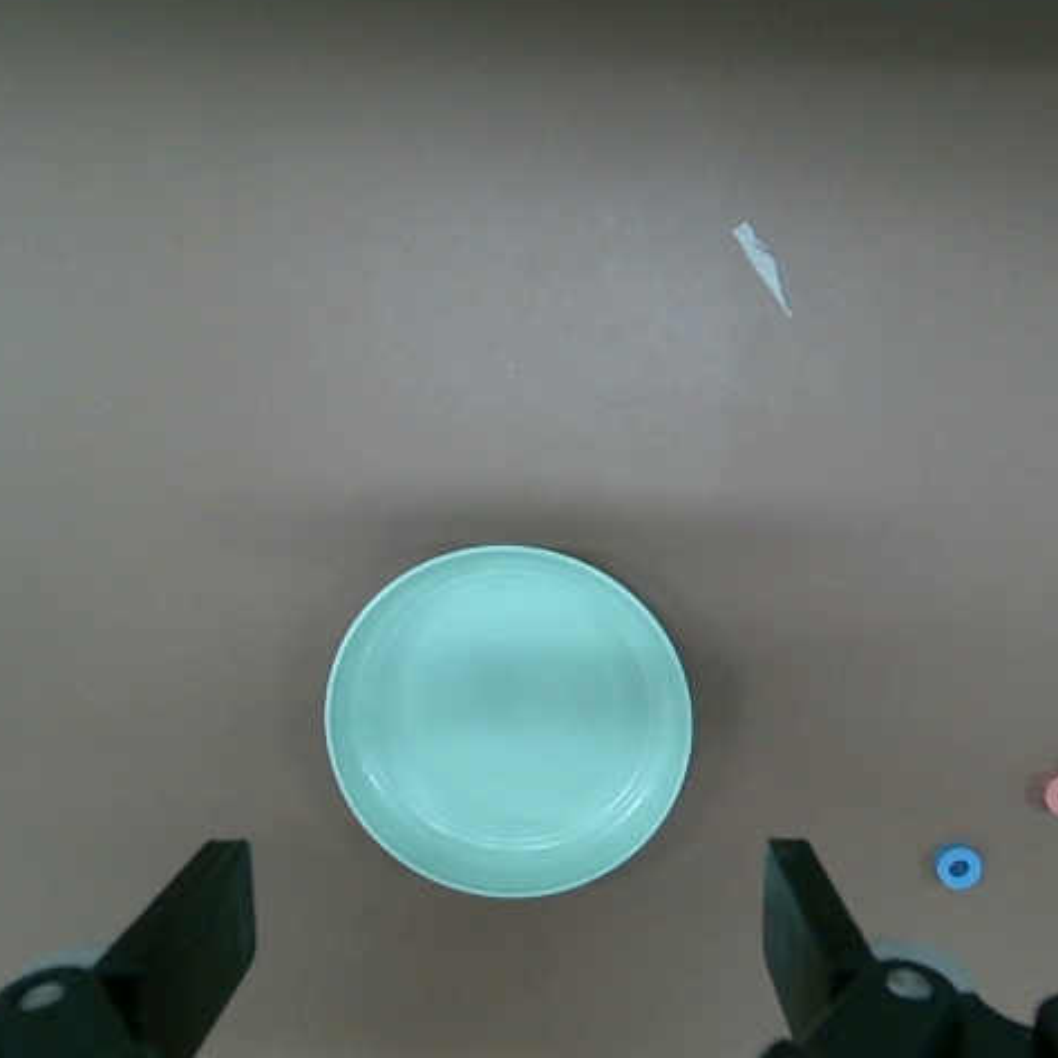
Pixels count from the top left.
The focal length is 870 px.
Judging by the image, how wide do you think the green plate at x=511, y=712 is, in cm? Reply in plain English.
That'd be about 20 centimetres.
